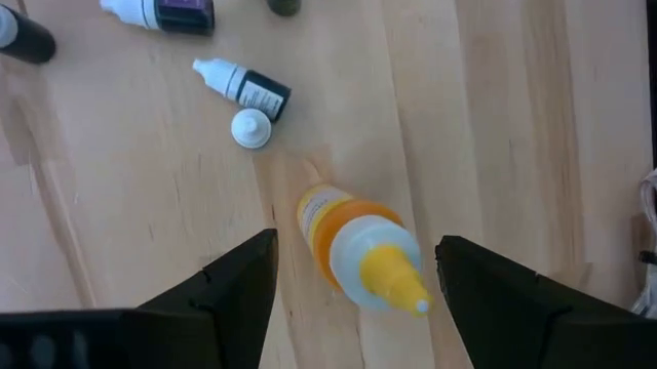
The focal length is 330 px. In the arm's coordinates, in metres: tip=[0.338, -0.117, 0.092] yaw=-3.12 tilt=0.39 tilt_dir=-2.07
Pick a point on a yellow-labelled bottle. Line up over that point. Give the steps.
Yellow-labelled bottle: at (361, 242)
Going straight down, the gripper lands at: (362, 245)
Gap right in the picture ≈ -0.003 m
Gap up in the picture ≈ 0.003 m
Picture right, in the arm's axes = (cos(yaw), sin(yaw)) = (cos(-3.12), sin(-3.12)) = (-1.000, -0.022)
Picture up, in the arm's axes = (-sin(yaw), cos(yaw)) = (0.022, -1.000)
Move = gap right × picture right + gap up × picture up = -0.003 × (-1.000, -0.022) + 0.003 × (0.022, -1.000) = (0.003, -0.003) m
Target = tip + move = (0.338, -0.117) + (0.003, -0.003) = (0.341, -0.120) m
Length of the move = √(0.003² + (-0.003)²) = 0.004 m
Already lined up (within 0.02 m)? 0.004 < 0.02, so yes
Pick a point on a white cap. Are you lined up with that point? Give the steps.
White cap: at (252, 124)
Going straight down, the gripper lands at: (362, 245)
Gap right in the picture ≈ -0.037 m
Gap up in the picture ≈ 0.046 m
Picture right, in the arm's axes = (cos(yaw), sin(yaw)) = (cos(-3.12), sin(-3.12)) = (-1.000, -0.022)
Picture up, in the arm's axes = (-sin(yaw), cos(yaw)) = (0.022, -1.000)
Move = gap right × picture right + gap up × picture up = -0.037 × (-1.000, -0.022) + 0.046 × (0.022, -1.000) = (0.038, -0.045) m
Target = tip + move = (0.338, -0.117) + (0.038, -0.045) = (0.376, -0.162) m
Length of the move = √(0.038² + (-0.045)²) = 0.059 m
Lined up (within 0.02 m)? 0.059 ≥ 0.02, so no
